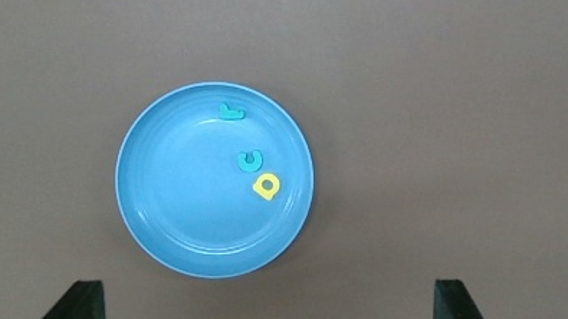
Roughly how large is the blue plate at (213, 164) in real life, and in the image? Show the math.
True size ≈ 19.8 cm
Opposite edges: (214, 82), (214, 278)
Size in pixels = 278 - 82 = 196 px
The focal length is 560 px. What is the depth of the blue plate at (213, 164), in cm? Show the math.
Depth = focal length * true size / size in pixels = 560 * 19.8 / 196 = 56.6 cm
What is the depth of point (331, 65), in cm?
58.2
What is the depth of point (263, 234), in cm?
57.2
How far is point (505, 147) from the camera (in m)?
0.592
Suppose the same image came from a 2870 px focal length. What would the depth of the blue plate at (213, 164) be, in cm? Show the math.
Depth = focal length * true size / size in pixels = 2870 * 19.8 / 196 = 289.9 cm
